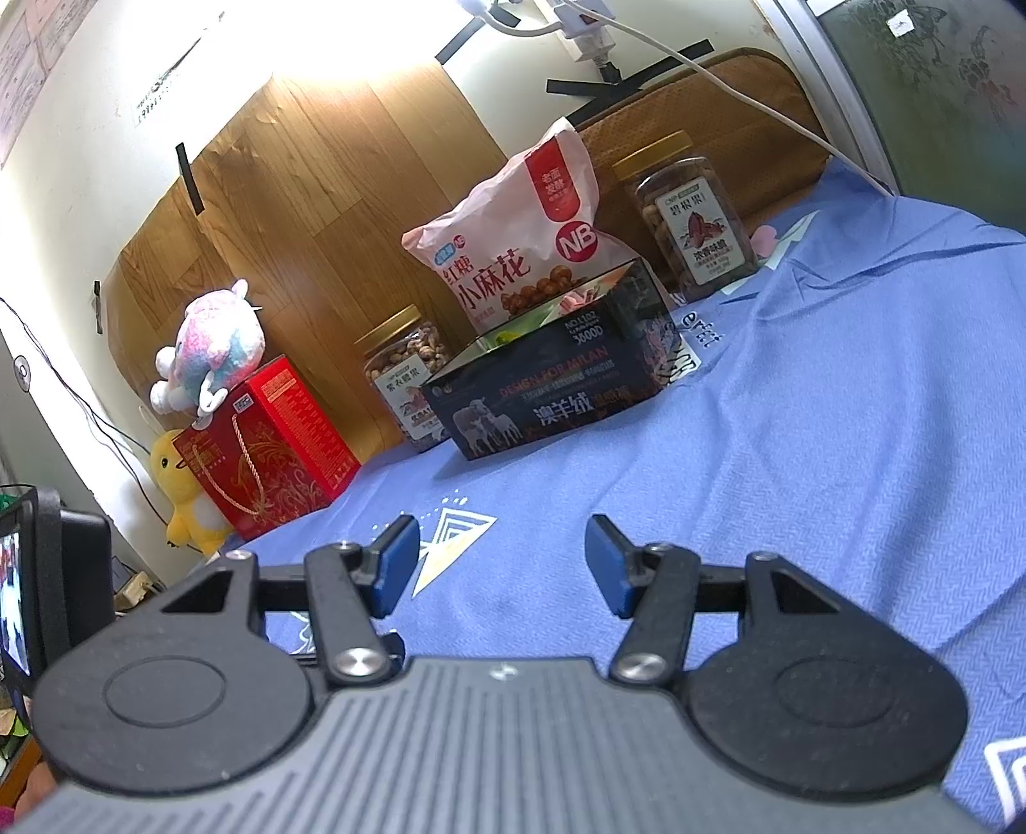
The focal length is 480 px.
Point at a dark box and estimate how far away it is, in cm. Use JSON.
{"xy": [596, 348], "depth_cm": 32.5}
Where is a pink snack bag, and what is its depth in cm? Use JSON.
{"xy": [521, 238], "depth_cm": 47.5}
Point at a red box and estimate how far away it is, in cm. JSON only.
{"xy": [294, 467], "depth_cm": 56.2}
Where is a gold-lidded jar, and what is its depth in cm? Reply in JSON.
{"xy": [681, 201], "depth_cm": 40.7}
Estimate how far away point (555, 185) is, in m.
0.463
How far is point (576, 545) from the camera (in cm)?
24.1
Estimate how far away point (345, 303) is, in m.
0.602
